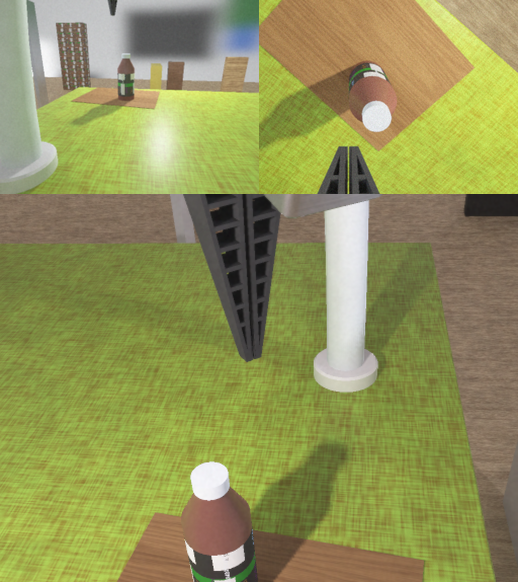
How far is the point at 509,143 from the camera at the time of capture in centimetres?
49.8

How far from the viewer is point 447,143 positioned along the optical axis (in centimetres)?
48.1

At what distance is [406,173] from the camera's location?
49.1 centimetres

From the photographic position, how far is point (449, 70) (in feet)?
1.417

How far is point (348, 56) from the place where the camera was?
0.399 meters

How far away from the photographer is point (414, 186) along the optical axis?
503mm

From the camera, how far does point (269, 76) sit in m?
0.392

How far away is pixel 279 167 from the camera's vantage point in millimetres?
449
